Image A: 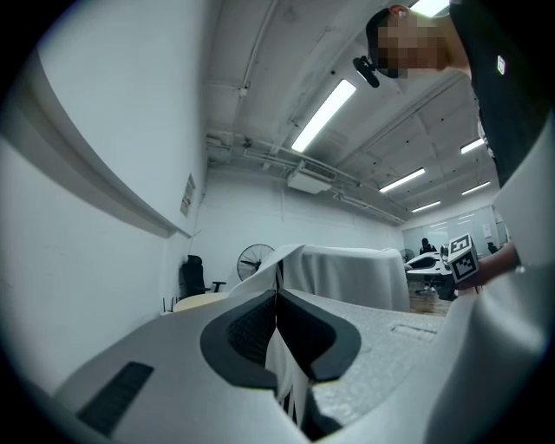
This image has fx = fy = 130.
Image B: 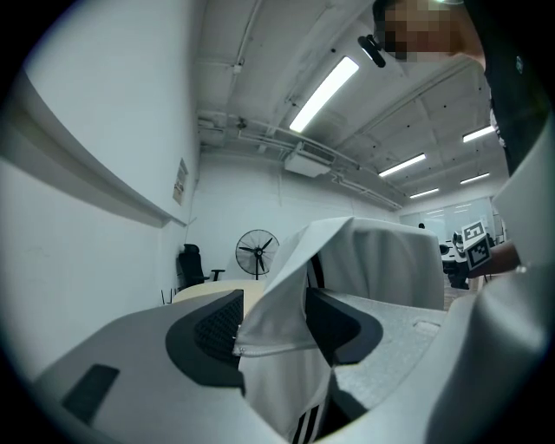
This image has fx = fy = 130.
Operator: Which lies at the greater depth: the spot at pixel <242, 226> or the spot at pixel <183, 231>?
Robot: the spot at pixel <242, 226>
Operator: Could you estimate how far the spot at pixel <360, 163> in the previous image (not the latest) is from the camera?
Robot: 10.4 feet
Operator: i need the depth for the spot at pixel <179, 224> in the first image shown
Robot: 4.7 feet
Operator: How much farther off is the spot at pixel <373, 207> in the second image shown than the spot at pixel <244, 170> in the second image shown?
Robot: 6.6 feet
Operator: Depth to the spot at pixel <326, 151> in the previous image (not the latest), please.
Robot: 8.8 feet
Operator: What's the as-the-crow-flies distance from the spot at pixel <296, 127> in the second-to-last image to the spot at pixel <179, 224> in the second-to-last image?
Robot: 8.0 feet
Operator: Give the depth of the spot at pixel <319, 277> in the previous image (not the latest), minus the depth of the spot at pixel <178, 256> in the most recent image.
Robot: -4.9 feet
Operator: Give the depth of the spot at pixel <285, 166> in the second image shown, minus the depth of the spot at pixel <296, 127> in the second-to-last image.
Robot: 2.6 feet
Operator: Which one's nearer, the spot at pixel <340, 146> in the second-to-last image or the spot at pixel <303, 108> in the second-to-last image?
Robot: the spot at pixel <303, 108> in the second-to-last image
